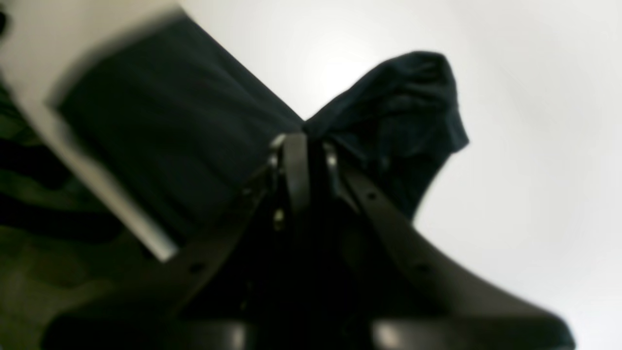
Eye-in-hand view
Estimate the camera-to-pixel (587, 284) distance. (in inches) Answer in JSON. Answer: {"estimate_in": 7.6}
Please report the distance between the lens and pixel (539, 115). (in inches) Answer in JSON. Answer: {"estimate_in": 8.8}
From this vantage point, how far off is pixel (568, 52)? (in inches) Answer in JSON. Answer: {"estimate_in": 9.3}
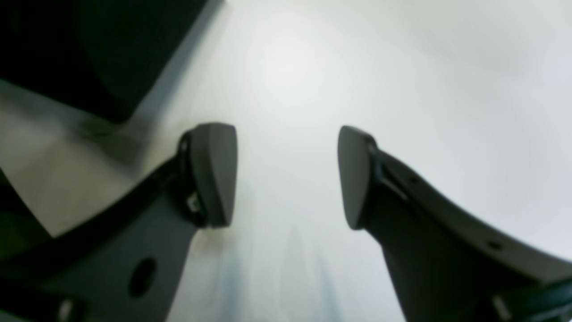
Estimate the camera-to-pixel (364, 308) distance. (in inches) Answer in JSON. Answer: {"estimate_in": 6.0}
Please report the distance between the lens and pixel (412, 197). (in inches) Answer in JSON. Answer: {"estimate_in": 2.7}
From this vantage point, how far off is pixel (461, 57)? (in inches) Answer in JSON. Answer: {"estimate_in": 8.0}
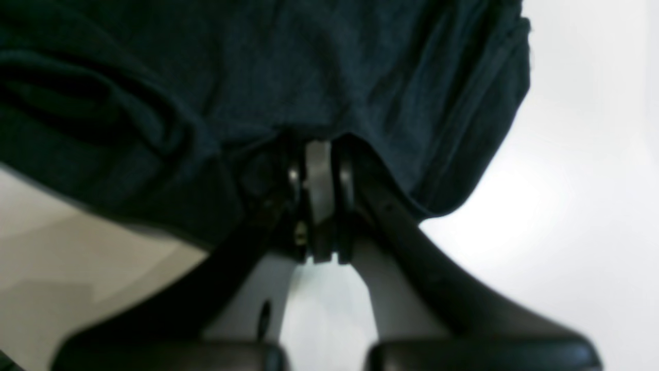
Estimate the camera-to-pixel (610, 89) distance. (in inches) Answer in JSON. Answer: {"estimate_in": 6.1}
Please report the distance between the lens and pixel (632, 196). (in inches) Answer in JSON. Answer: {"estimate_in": 6.1}
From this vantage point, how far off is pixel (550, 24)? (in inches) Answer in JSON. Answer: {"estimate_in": 5.9}
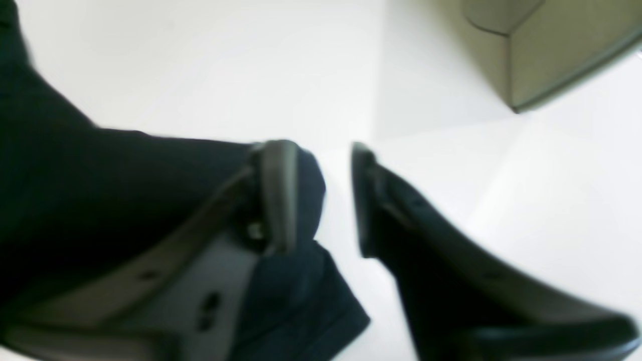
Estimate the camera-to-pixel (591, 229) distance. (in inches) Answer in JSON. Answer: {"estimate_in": 11.4}
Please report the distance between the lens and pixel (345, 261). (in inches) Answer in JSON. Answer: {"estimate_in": 9.0}
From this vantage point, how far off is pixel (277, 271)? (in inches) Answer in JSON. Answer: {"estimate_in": 7.4}
